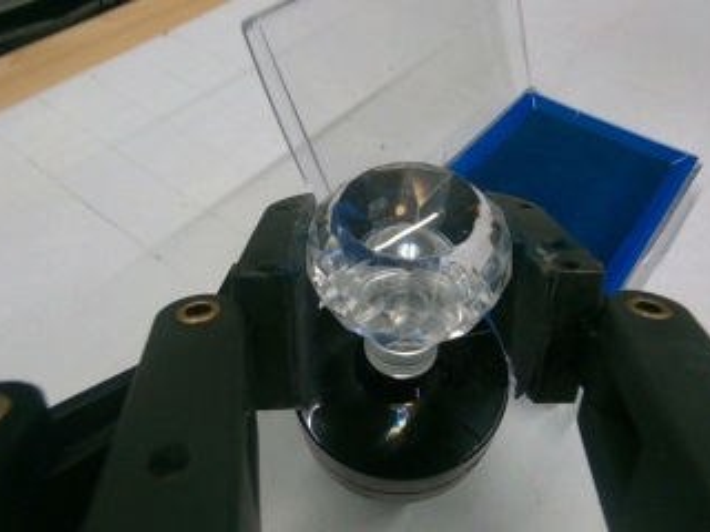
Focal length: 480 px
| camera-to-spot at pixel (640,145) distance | 21.1 cm. |
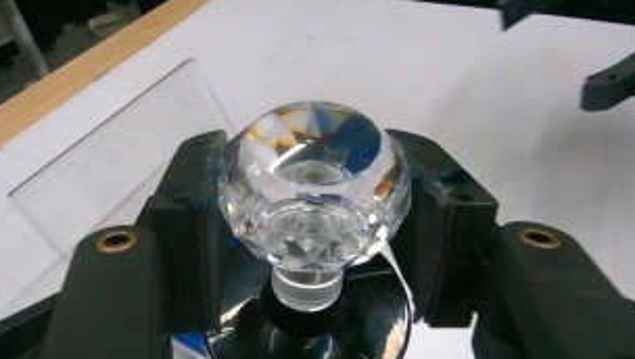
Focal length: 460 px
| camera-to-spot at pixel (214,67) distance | 45.9 cm. |
